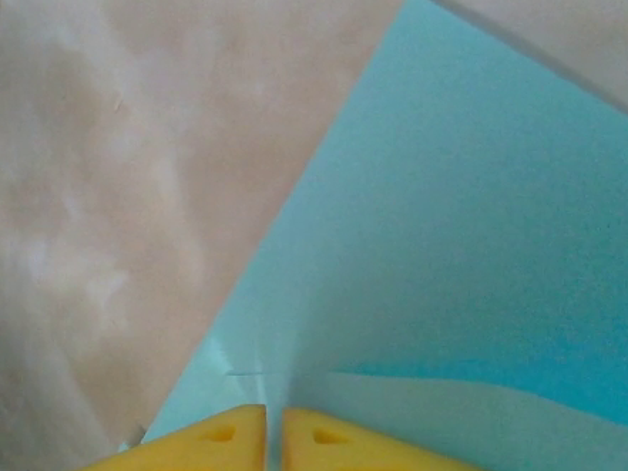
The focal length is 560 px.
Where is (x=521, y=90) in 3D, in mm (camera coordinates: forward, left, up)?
(69, -25, 18)

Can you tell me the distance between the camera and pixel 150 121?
0.350 ft

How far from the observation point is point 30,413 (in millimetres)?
143

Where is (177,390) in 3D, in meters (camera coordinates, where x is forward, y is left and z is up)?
(0.110, 0.027, -0.031)

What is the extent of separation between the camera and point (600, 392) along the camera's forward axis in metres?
0.068

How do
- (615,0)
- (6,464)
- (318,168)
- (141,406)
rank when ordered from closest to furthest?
1. (615,0)
2. (318,168)
3. (141,406)
4. (6,464)

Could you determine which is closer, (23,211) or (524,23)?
(524,23)

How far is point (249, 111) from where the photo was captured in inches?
3.66

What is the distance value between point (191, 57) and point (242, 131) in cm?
1.8

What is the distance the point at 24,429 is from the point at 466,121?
138 mm

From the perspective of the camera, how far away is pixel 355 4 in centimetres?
8.0

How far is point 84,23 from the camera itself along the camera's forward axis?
0.115 metres

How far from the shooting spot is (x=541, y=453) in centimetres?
7.3

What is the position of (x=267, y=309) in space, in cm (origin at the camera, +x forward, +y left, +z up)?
(9.5, 0.8, -1.3)

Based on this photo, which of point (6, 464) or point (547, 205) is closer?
point (547, 205)

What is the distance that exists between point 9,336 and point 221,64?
10.0cm

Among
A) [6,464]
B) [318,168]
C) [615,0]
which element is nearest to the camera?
[615,0]

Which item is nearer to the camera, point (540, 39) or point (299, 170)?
point (540, 39)

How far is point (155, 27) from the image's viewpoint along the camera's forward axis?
10.3cm

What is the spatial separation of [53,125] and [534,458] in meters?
0.115

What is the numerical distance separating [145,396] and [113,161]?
0.050 meters

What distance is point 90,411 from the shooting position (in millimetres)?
128
